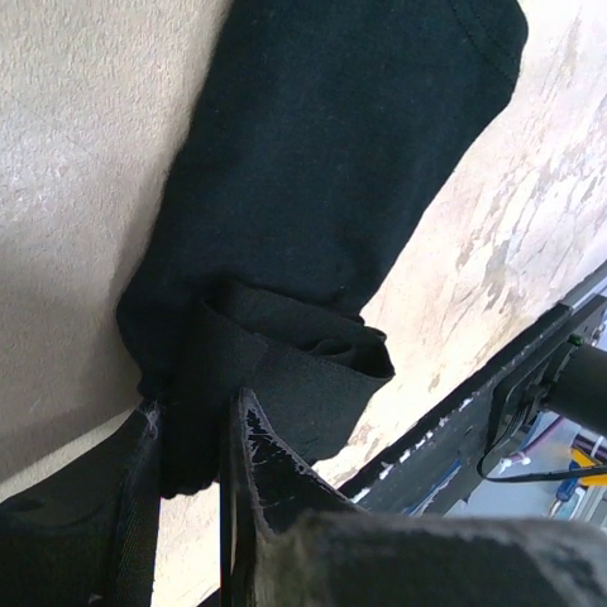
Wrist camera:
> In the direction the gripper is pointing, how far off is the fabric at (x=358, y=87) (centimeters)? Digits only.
6.2
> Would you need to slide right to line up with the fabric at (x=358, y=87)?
yep
